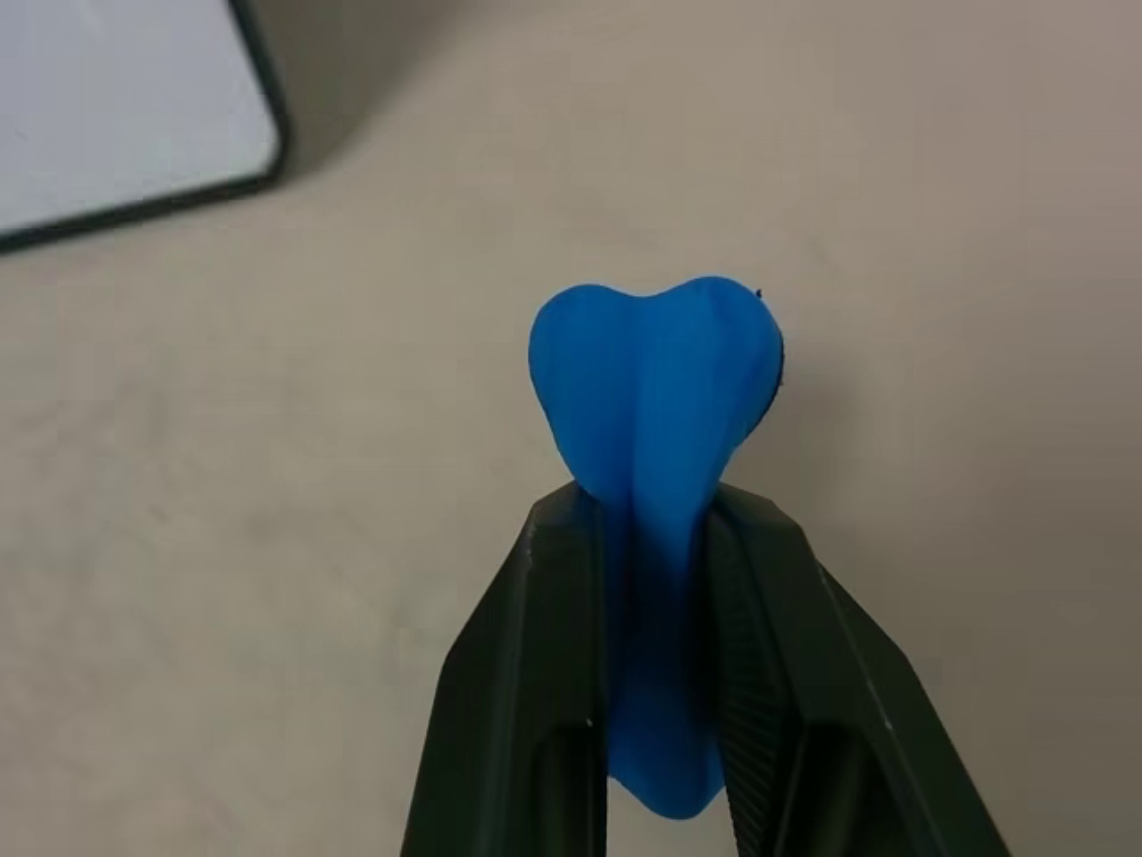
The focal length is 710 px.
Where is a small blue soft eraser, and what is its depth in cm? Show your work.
Location: (661, 463)
Edges: (655, 293), (655, 811)
Size in the image = 811 - 293 = 518 px
True size ~ 6.4 cm
Distance = focal length * true size / size in the image = 710 * 6.4 / 518 = 8.8 cm
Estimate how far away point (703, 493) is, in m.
0.083
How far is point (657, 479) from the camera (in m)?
0.084
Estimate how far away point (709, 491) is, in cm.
8.3
